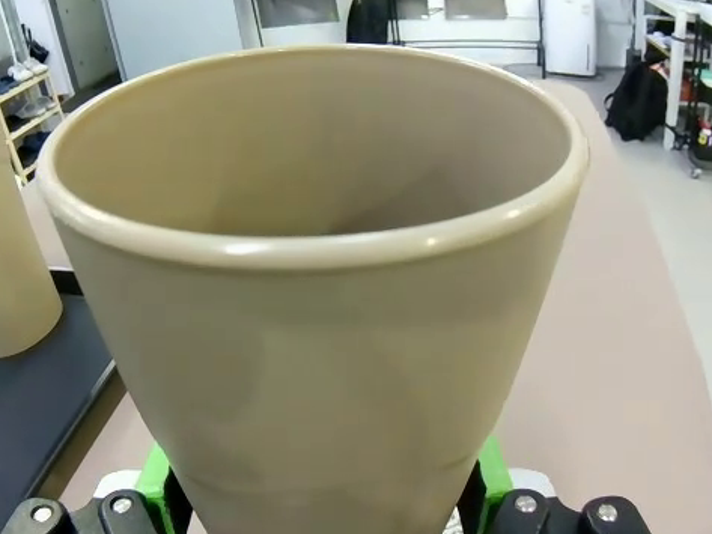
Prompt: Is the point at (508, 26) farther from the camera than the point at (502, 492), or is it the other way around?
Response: point at (508, 26)

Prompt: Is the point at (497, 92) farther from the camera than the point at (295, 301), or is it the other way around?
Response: point at (497, 92)

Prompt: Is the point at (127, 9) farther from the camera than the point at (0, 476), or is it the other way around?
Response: point at (127, 9)

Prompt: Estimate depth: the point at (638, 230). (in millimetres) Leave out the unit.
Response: 322

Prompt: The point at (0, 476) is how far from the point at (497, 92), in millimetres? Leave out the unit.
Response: 260

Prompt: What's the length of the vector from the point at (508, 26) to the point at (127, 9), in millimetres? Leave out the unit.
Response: 2791

